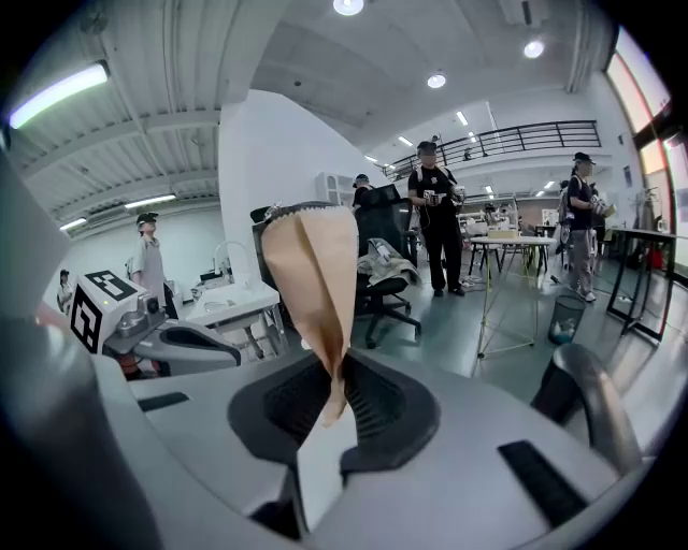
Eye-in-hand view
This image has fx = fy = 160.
**Estimate how far from the lens point (476,341) is.**
approx. 2.8 ft

**Estimate depth: point (274,176).**
approx. 7.0 ft

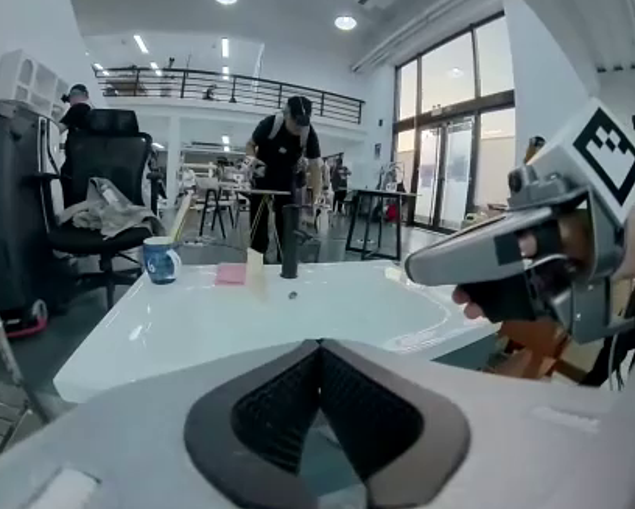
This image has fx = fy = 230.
**Estimate how far from the lens point (389,150) is.**
approx. 18.2 ft

**Estimate depth: point (410,91).**
approx. 15.4 ft

